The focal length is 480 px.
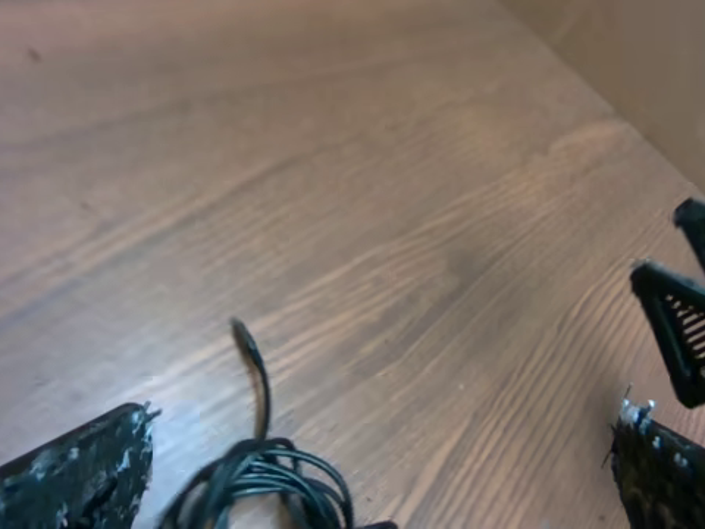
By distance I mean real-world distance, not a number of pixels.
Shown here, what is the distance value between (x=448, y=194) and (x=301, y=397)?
0.912 ft

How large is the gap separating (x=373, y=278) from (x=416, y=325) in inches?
2.18

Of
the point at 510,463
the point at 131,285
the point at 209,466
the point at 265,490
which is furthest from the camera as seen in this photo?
the point at 510,463

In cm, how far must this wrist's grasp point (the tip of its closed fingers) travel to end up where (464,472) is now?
29.7

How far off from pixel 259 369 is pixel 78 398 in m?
0.109

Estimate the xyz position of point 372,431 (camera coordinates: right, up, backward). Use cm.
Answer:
(1.5, -12.2, -34.8)

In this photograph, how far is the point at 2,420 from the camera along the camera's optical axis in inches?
11.08

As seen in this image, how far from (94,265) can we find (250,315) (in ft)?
0.366

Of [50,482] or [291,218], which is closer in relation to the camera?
[50,482]

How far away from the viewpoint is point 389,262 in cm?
43.6

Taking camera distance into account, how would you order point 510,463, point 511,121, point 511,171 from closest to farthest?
point 510,463, point 511,171, point 511,121

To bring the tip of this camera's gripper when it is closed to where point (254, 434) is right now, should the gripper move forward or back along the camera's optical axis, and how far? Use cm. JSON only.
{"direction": "forward", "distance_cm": 22.6}

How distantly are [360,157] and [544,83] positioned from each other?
41.9 centimetres

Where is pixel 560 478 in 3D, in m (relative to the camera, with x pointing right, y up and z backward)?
(0.170, -0.175, -0.377)

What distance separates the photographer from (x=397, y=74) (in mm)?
600

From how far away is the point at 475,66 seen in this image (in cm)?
68.0

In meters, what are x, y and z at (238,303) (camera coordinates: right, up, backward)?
(-0.085, -0.029, -0.366)

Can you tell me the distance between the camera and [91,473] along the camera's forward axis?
80 millimetres

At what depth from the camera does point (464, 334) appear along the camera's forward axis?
1.383ft

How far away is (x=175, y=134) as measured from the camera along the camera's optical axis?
1.413 feet

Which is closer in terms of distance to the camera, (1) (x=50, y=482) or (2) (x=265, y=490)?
(1) (x=50, y=482)

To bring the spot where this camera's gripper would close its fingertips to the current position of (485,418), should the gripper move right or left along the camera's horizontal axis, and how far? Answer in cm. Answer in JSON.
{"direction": "right", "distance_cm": 10.3}

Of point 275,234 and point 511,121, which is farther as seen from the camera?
point 511,121

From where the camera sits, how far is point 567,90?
0.751 meters

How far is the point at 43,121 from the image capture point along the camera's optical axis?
0.393 meters

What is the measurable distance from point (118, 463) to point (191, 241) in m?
0.308

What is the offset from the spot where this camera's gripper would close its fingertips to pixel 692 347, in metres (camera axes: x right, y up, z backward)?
(0.176, -0.011, -0.146)
